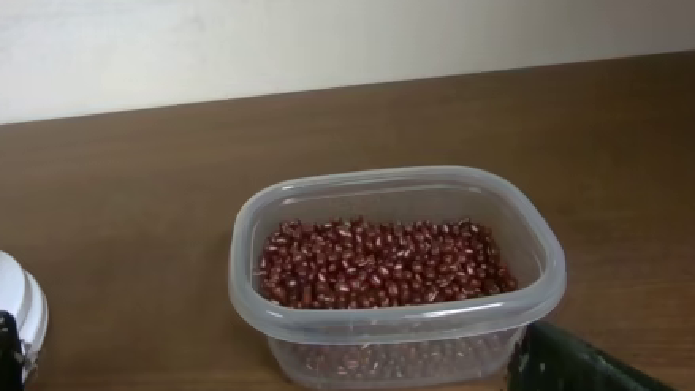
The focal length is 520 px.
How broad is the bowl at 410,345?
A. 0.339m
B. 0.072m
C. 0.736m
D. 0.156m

D

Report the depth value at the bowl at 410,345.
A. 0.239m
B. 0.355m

A

